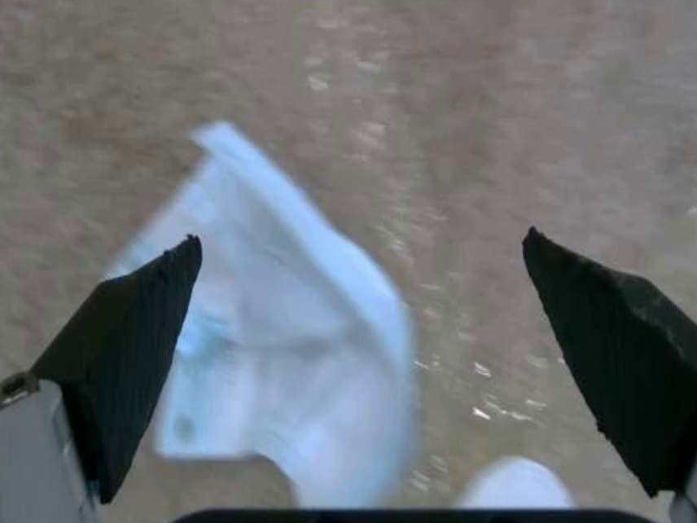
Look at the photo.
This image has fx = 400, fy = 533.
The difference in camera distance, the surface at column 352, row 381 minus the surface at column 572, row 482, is -6 centimetres.
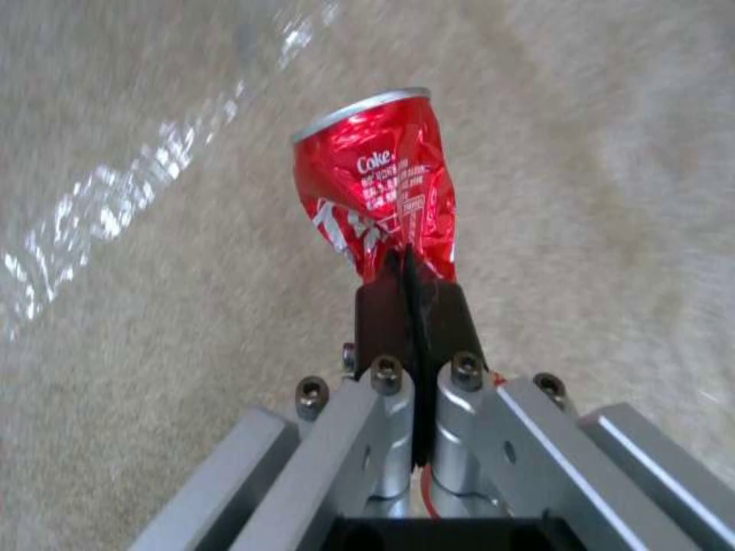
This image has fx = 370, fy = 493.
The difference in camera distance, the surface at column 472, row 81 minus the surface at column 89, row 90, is 8 centimetres.
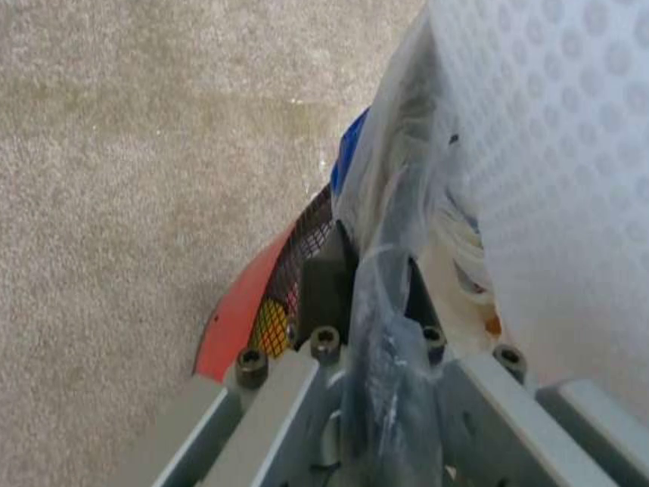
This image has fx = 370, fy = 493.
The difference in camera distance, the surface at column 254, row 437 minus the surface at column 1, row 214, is -22 centimetres.
